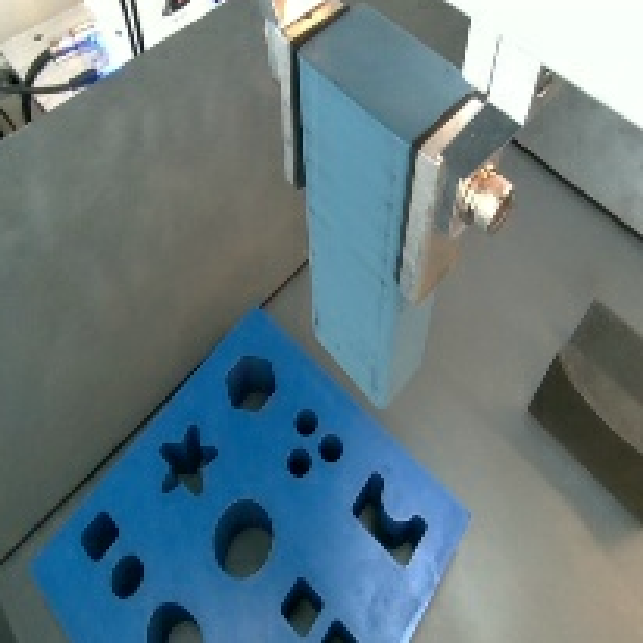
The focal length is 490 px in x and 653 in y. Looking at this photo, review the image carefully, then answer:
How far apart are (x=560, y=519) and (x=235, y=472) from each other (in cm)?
27.0

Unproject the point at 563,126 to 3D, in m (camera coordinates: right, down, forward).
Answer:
(0.282, -0.171, 0.557)

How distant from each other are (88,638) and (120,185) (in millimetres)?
260

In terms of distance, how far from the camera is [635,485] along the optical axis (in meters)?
0.387

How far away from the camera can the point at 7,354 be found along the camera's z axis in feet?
1.257

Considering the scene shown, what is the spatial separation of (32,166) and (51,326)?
9.5 centimetres

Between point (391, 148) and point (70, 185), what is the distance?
362 mm

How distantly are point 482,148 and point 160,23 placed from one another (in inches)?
21.08

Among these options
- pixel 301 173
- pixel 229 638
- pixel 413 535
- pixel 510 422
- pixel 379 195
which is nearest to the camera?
pixel 379 195

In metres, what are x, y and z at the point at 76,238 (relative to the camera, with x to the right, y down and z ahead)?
(-0.200, -0.051, 0.402)

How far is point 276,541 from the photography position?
35.0 cm

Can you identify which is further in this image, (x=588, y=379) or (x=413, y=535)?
(x=588, y=379)

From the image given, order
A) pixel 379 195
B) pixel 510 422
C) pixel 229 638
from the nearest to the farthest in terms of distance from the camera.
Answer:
1. pixel 379 195
2. pixel 229 638
3. pixel 510 422

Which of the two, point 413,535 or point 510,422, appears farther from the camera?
point 510,422

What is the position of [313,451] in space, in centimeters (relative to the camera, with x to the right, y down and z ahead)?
(-0.6, 7.5, 38.0)

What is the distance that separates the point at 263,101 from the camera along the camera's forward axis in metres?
0.475

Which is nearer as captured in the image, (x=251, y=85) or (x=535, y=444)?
(x=535, y=444)

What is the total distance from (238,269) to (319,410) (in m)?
0.149

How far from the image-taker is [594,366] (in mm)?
458

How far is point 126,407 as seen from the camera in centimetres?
43.3

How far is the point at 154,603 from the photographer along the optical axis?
333 mm

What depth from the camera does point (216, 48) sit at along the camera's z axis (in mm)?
445

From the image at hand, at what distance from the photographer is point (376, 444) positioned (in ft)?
1.252
